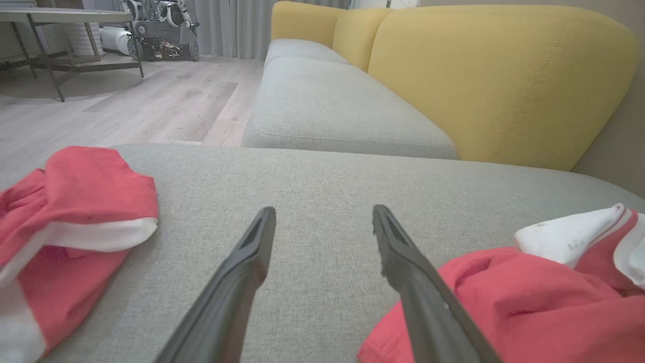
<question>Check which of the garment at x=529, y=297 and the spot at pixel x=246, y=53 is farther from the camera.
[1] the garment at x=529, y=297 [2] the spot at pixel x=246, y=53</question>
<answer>2</answer>
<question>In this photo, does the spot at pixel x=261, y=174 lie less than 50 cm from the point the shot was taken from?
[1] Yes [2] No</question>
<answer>1</answer>
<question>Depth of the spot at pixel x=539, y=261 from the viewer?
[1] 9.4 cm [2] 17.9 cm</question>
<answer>2</answer>
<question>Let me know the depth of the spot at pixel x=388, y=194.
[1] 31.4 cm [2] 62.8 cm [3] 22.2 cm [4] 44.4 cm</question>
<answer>1</answer>
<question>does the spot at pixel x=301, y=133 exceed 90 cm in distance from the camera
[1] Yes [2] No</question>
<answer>2</answer>
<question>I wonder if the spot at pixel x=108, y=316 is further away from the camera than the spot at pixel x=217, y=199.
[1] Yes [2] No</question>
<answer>2</answer>
